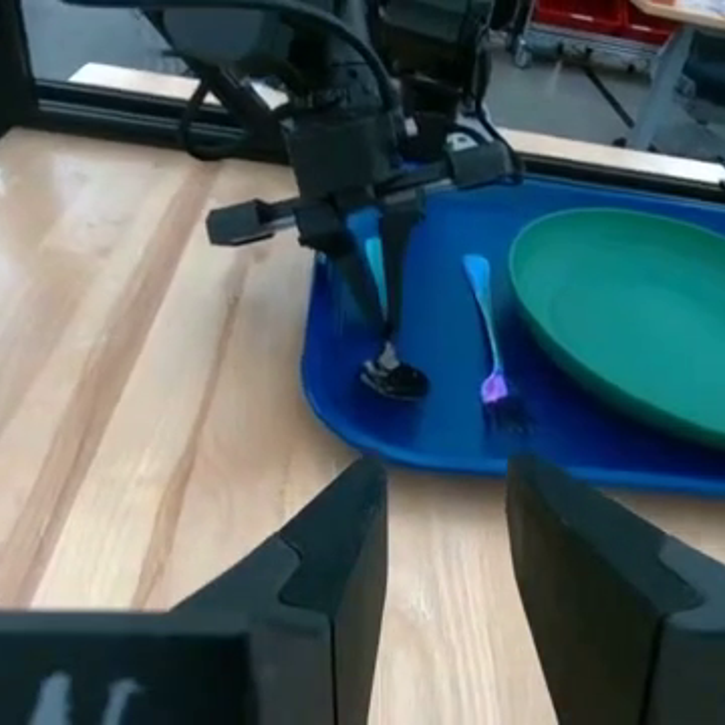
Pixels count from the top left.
**Which is nearer the fingertip pads, the teal-green plate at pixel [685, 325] or the fork?**
The fork

**If the hand keeps moving straight where it points, how far until the fingertips are level with the blue tray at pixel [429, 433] in inches?**
Approximately 8.5 inches

